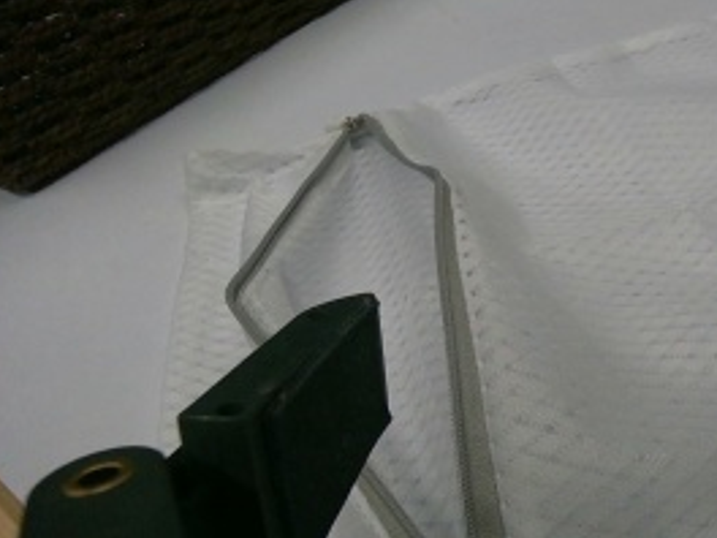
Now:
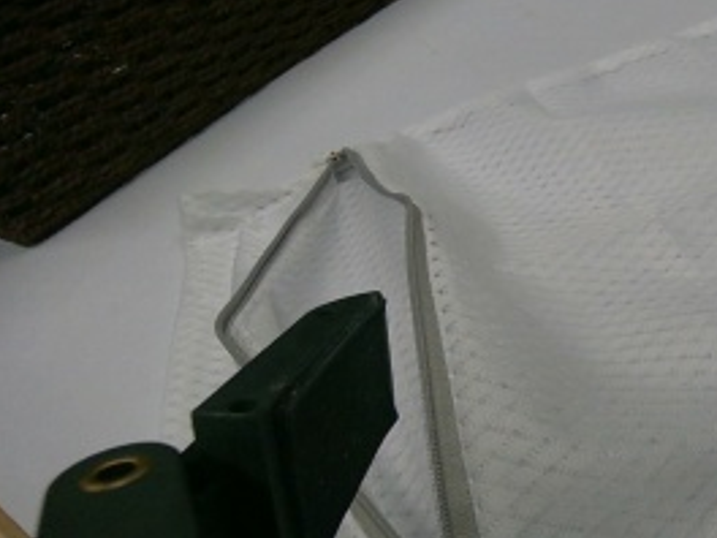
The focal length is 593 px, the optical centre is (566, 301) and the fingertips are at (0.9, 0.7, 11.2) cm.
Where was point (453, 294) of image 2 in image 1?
[482, 276]
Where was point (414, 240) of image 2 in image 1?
[442, 215]
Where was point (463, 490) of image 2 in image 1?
[489, 485]
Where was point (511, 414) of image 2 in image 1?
[543, 407]
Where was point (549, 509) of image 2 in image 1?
[580, 510]
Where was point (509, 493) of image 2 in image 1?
[538, 490]
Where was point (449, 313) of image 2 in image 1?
[478, 297]
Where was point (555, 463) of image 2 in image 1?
[586, 461]
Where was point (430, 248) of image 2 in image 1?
[458, 226]
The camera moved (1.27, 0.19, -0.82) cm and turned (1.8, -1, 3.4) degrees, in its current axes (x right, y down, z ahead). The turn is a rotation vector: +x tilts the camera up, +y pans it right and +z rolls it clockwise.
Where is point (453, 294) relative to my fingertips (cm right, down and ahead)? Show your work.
Same point in image 1: (482, 276)
Lens distortion: small
With the camera's turn undone = (482, 276) rotated by (-1.8, 1, -3.4) degrees = (492, 299)
Shift in x = 492 − 453 = 39 px
Pixels from centre = 492 − 566 = -74 px
Depth = (focal length × move right − pixels from centre × move ahead) / shift = (593 × 1.27 − (-74) × (-0.82)) / 39 = (753.11 − 60.68) / 39 = 692.43 / 39 = 17.8 cm
Right of the camera = (x − centre x) × depth / focal length = (453 − 566) × 17.8 / 593 = -3.4 cm
Down from the camera = (y − centre y) × depth / focal length = (294 − 301) × 17.8 / 593 = -0.2 cm
Offset = (right, down, depth) − fingertips = (-3.4, -0.2, 17.8) − (0.9, 0.7, 11.2) = (-4.3, -0.9, 6.6) cm
If I closed now, would that point be between the fingertips? no
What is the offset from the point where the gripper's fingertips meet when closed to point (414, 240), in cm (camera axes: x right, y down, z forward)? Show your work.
Same point in image 1: (442, 215)
Lens distortion: small
With the camera's turn undone = (442, 215) rotated by (-1.8, 1, -3.4) degrees = (449, 241)
Shift in x = 449 − 414 = 35 px
Pixels from centre = 449 − 566 = -117 px
Depth = (focal length × move right − pixels from centre × move ahead) / shift = (593 × 1.27 − (-117) × (-0.82)) / 35 = (753.11 − 95.94) / 35 = 657.17 / 35 = 18.8 cm
Right of the camera = (x − centre x) × depth / focal length = (414 − 566) × 18.8 / 593 = -4.8 cm
Down from the camera = (y − centre y) × depth / focal length = (240 − 301) × 18.8 / 593 = -1.9 cm
Offset = (right, down, depth) − fingertips = (-4.8, -1.9, 18.8) − (0.9, 0.7, 11.2) = (-5.7, -2.6, 7.6) cm
If I closed now, would that point be between the fingertips? no
